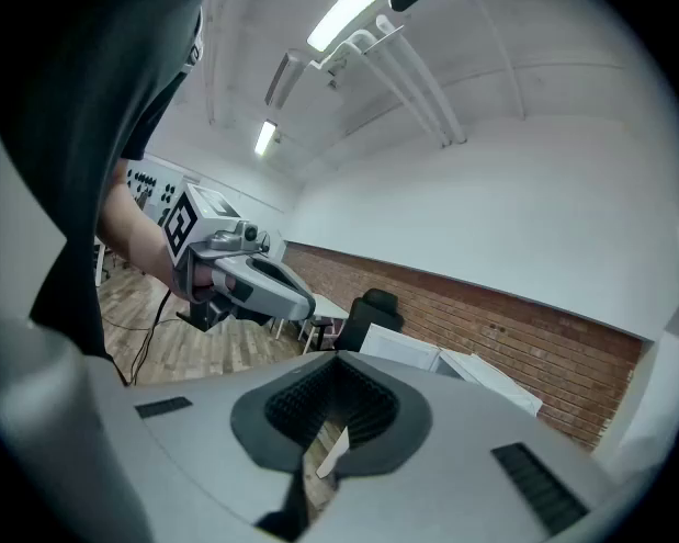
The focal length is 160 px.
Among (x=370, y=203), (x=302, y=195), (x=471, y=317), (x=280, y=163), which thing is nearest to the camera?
(x=471, y=317)

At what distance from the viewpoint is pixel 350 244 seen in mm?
2010

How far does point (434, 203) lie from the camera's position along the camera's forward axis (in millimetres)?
1271

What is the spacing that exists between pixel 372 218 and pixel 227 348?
2.102 m

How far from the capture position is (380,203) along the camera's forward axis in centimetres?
179.7

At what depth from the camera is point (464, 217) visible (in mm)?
1046

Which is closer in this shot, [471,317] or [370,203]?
[471,317]

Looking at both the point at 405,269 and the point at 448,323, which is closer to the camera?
the point at 448,323

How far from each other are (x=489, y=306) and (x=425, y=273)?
0.576 m

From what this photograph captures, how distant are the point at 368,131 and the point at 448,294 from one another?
2323 mm

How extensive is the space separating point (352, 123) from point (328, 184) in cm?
130.7

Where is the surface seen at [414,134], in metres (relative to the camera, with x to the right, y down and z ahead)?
(0.946, -1.749, 1.639)

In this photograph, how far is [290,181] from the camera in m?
3.966

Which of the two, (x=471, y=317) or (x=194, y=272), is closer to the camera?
(x=194, y=272)

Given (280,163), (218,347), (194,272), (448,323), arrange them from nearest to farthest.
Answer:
(194,272) < (448,323) < (218,347) < (280,163)

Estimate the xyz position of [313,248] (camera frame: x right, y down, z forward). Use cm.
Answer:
(-48.8, -42.7, 301.6)

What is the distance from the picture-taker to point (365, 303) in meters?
1.543

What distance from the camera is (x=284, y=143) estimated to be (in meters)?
2.696

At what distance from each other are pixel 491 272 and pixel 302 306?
1211mm

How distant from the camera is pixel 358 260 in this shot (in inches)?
79.45

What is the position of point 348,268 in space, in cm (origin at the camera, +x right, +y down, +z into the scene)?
(11.2, -4.2, 211.3)

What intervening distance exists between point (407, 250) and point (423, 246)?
5.99 inches

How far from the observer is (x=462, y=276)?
975 millimetres
